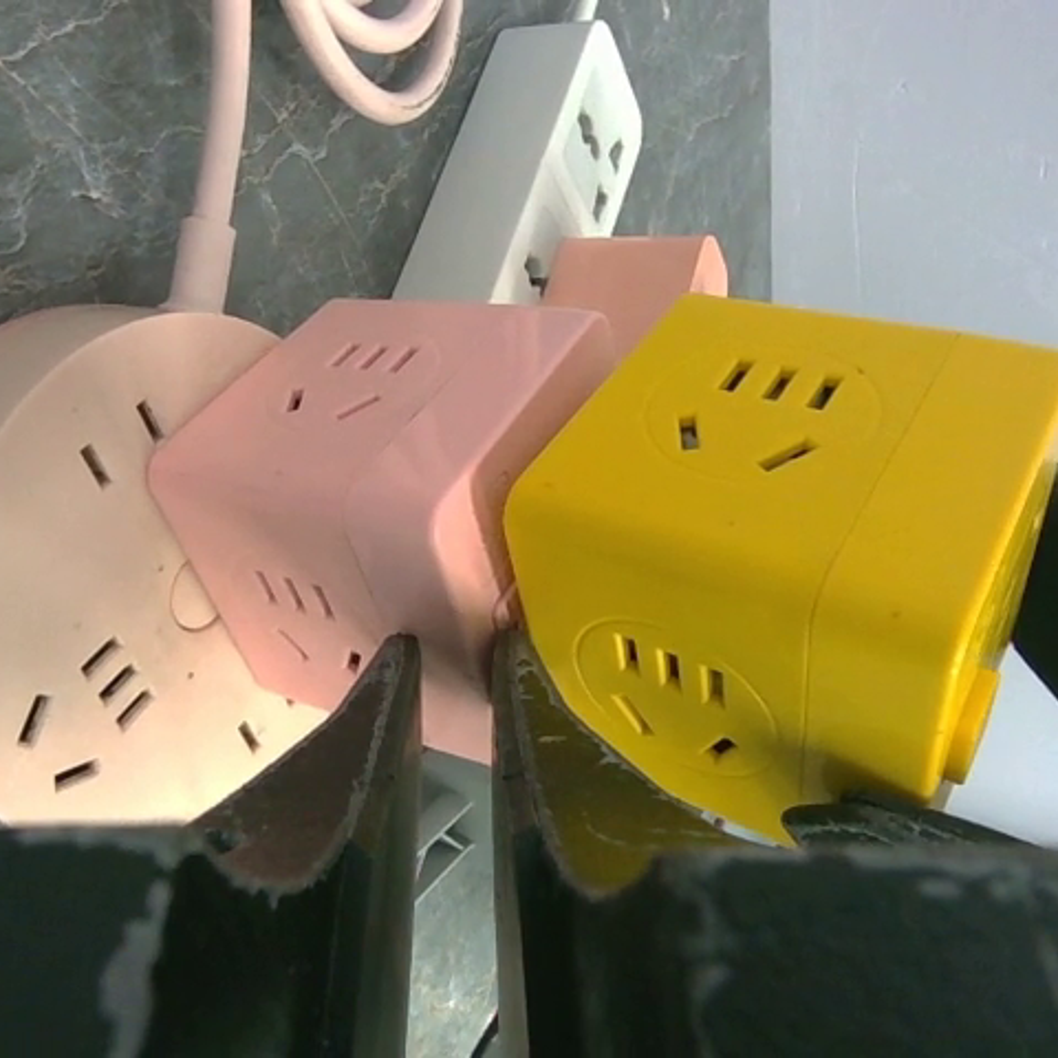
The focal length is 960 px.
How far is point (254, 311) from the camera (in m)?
0.212
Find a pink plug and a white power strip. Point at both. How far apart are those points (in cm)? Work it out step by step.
Pink plug: pixel (338, 472), depth: about 14.0 cm
White power strip: pixel (545, 153), depth: about 25.2 cm
Offset across the image: about 10.0 cm
Depth offset = 25.2 - 14.0 = 11.2 cm
Distance = sqrt(offset across the image^2 + depth offset^2) = sqrt(10.0^2 + 11.2^2) = 15.0 cm
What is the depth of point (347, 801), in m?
0.082
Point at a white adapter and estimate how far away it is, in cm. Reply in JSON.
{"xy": [58, 699], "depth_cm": 14.7}
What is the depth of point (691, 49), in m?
0.404
